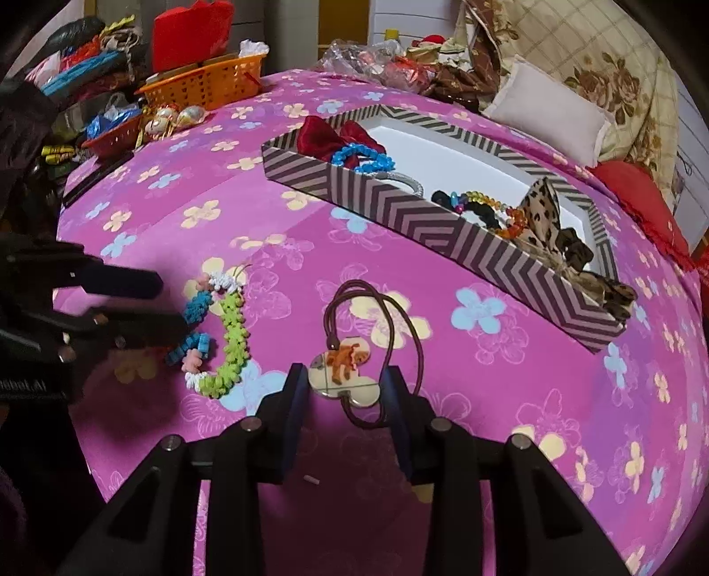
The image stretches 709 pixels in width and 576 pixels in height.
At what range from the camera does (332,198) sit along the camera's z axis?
0.204 m

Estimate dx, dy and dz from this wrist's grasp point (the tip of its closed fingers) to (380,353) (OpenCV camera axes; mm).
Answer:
(18, -10, 8)

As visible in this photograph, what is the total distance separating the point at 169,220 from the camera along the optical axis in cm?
20.3

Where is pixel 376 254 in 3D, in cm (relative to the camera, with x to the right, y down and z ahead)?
(2.3, -3.2, 17.9)

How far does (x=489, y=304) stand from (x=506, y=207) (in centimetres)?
10.8

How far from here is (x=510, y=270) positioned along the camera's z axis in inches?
5.82

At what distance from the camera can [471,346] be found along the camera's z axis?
140 mm

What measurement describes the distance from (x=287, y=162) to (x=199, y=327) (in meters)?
0.149

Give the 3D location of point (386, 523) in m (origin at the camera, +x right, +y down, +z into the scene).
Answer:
(0.019, 0.096, 0.088)

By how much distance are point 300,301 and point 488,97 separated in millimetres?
962

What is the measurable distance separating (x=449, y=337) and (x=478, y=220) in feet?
0.416

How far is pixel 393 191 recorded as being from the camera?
16.5 centimetres

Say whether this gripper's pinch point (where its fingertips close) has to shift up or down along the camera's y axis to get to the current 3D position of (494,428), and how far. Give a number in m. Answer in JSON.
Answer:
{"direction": "down", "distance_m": 0.028}

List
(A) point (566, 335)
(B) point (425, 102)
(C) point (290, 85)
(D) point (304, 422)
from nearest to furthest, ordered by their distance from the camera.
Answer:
(D) point (304, 422)
(A) point (566, 335)
(B) point (425, 102)
(C) point (290, 85)

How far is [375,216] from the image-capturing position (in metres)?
0.192

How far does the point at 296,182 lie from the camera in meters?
0.214

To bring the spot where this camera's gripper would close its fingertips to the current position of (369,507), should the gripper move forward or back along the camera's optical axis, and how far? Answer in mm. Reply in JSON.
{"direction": "back", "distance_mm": 37}

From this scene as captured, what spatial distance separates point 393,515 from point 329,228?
0.599ft

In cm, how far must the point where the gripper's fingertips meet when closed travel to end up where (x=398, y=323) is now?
4.4

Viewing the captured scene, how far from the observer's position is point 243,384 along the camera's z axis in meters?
0.124

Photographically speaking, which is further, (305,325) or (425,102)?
(425,102)

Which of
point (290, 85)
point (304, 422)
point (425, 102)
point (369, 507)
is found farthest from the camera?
point (290, 85)

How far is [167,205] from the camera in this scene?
217mm

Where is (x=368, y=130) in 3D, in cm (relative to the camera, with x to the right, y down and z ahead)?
(3.7, -23.9, 32.0)

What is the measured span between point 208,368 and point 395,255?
5.35 inches

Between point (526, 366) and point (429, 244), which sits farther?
point (429, 244)

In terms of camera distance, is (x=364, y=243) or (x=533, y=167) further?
(x=533, y=167)
